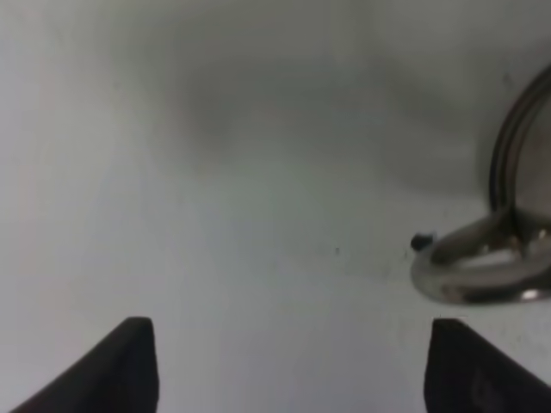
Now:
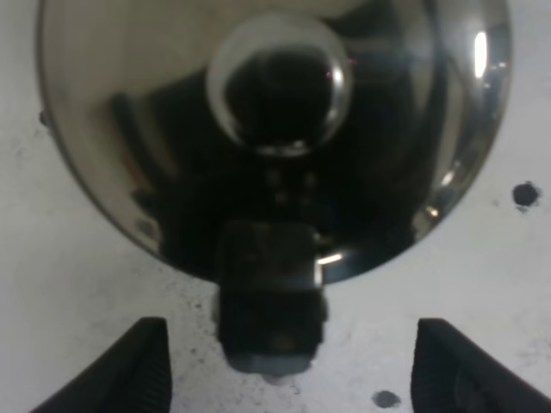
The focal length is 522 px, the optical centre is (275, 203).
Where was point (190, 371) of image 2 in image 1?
out of view
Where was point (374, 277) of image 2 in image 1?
out of view
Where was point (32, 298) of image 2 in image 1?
[369, 399]
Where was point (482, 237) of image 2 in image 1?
out of view
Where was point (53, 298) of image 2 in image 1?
[390, 401]
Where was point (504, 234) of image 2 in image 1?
out of view
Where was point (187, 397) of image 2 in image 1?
out of view
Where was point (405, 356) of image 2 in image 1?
out of view
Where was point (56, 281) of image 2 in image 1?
[395, 385]
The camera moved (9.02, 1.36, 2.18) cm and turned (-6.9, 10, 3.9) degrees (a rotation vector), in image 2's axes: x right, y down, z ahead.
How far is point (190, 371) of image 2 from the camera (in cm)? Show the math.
Match in image 1: out of view, so can't triangulate
Estimated depth ~ 19.5 cm
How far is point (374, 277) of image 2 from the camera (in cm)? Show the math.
Match in image 1: out of view, so can't triangulate
Estimated depth ~ 18.6 cm
